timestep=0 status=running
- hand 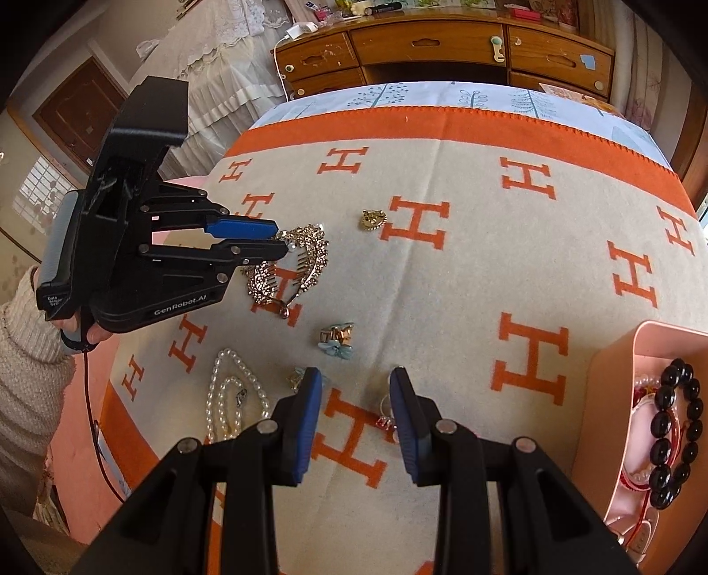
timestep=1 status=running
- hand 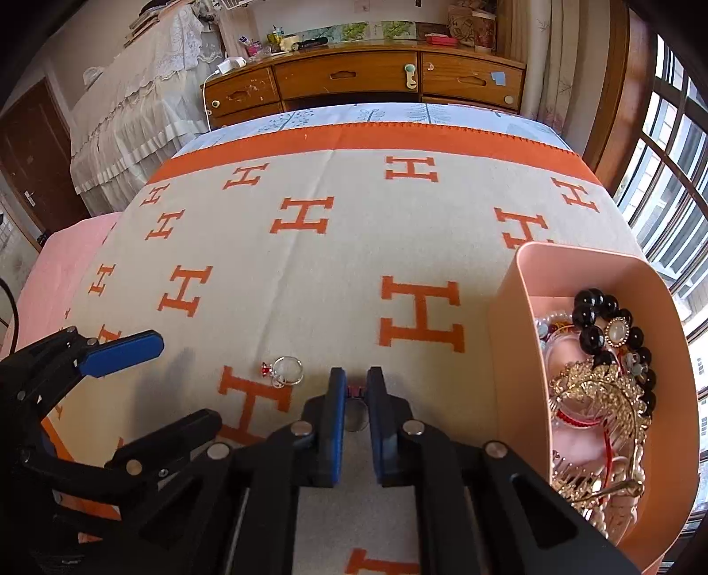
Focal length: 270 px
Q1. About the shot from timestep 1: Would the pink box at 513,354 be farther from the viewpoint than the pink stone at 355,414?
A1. no

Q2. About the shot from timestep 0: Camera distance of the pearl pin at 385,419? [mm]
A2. 138 millimetres from the camera.

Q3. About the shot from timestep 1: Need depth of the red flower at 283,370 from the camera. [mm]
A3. 139 millimetres, roughly.

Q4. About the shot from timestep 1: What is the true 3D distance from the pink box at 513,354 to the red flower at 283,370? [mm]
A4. I get 114 millimetres.

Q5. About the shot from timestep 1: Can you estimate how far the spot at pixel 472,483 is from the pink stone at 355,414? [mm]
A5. About 69 millimetres apart.

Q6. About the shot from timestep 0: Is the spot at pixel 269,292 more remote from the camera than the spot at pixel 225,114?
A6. no

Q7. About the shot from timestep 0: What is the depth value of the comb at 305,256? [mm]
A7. Somewhere near 203 millimetres.

